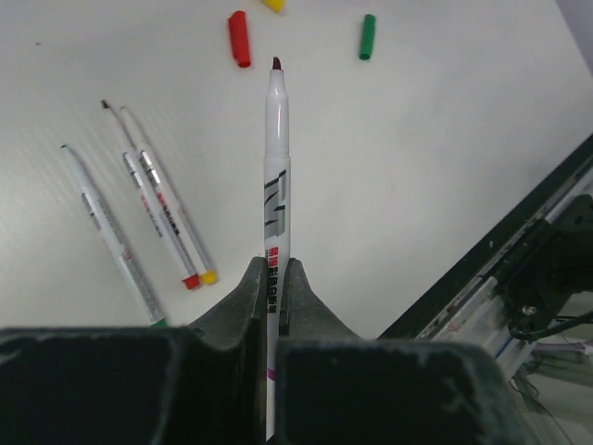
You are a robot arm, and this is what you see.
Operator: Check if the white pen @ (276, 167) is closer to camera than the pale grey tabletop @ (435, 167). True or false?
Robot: True.
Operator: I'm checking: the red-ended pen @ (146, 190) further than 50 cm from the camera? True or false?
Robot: False.
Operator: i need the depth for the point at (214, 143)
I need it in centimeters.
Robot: Roughly 26 cm.
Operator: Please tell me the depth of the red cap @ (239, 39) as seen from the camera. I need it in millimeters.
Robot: That's 274 mm.
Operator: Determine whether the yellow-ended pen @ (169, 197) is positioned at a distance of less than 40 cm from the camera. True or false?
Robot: True.
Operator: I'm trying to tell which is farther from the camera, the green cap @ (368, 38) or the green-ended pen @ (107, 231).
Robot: The green cap sits farther back.
